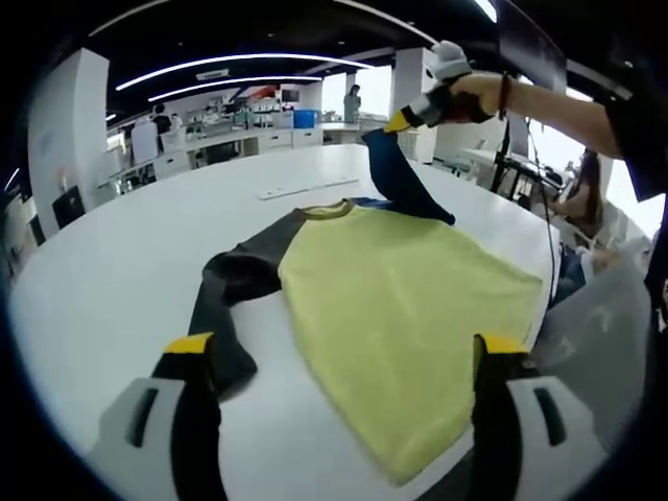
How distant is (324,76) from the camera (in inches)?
230.03

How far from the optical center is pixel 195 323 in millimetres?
201

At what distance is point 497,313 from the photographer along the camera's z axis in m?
0.23

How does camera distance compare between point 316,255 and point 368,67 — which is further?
point 368,67

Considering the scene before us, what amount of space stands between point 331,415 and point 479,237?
0.42m

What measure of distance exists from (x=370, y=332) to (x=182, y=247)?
35.3 centimetres

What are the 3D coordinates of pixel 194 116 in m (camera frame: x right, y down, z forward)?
(-4.035, -3.497, 4.194)

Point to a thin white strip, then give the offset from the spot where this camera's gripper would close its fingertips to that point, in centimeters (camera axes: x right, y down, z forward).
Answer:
(308, 188), offset (-9.0, -20.1, 44.2)

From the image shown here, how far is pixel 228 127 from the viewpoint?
3.08 m

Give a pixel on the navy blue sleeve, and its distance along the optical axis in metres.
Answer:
(402,183), 0.391 metres

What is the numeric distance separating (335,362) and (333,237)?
0.21 metres

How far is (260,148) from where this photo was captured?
211.8cm

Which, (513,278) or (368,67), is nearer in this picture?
(513,278)

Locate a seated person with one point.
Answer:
(585, 198)

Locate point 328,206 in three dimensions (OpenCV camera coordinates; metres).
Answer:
(-0.032, -0.084, 0.468)

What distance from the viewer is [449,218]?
1.399 feet

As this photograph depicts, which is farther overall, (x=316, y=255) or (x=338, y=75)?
(x=338, y=75)

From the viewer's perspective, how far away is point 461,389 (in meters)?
0.15

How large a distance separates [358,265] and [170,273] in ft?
0.98

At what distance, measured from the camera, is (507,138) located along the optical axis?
27.33 inches

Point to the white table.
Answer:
(125, 261)
